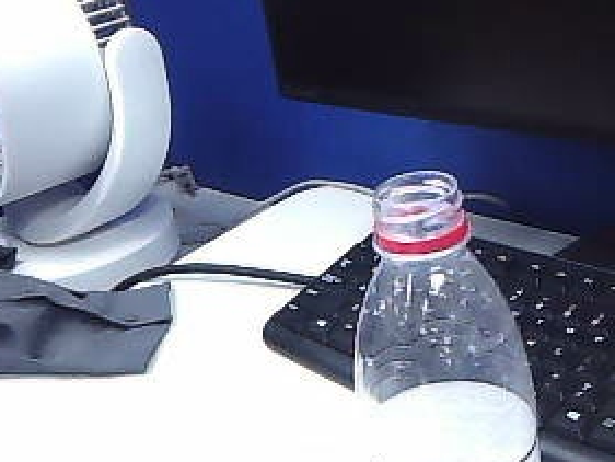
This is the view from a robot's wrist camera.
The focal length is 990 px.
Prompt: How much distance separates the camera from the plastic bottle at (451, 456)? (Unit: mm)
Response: 332 millimeters

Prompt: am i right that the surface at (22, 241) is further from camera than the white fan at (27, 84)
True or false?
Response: True

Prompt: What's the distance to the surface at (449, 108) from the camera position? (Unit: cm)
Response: 62.3 centimeters

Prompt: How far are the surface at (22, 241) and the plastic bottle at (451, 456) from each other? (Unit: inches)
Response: 24.4 inches

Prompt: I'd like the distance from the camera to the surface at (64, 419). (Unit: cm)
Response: 62.6 centimeters

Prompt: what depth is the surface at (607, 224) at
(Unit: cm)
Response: 74.2 centimeters

